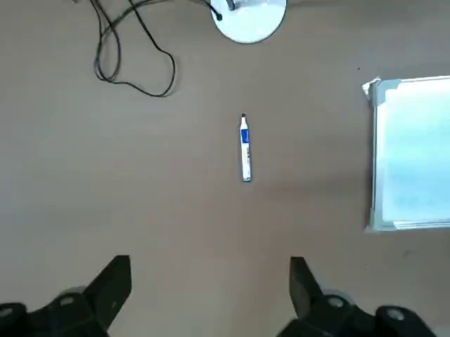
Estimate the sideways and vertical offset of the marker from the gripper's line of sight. That's 37 mm to the right and 89 mm up.
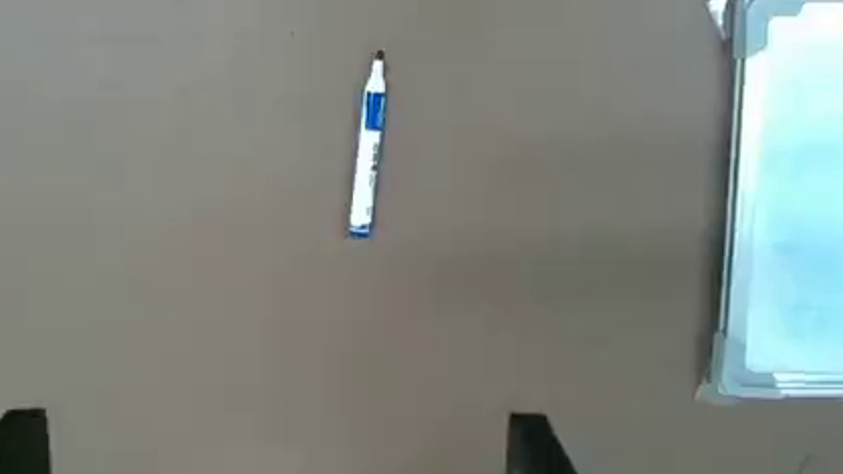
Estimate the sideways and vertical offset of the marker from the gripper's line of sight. That's 39 mm to the right and 53 mm up.
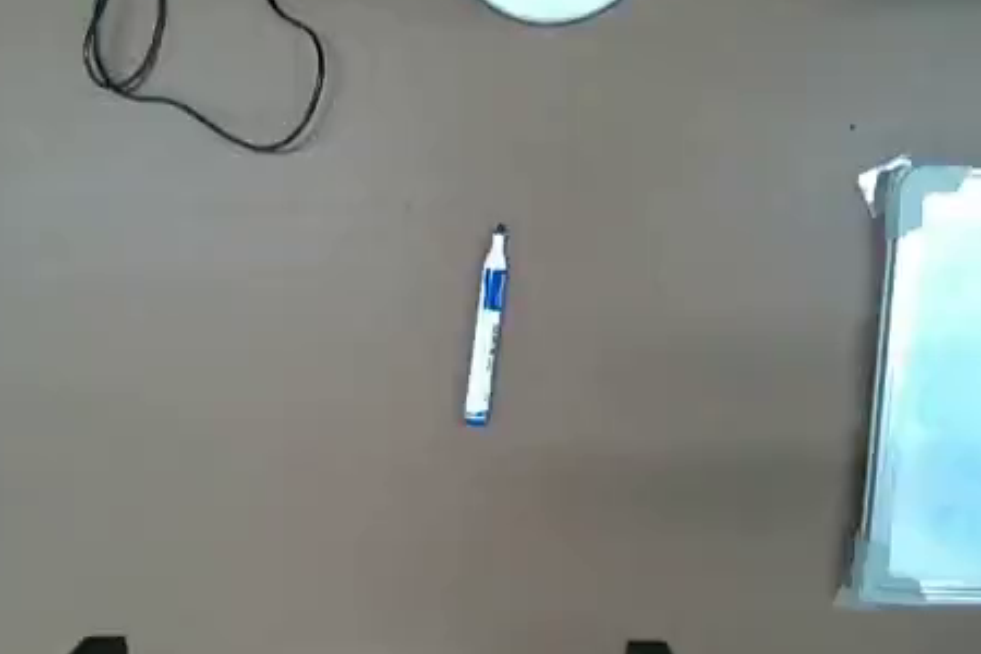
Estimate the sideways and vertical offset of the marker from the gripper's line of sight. That's 46 mm to the right and 71 mm up.
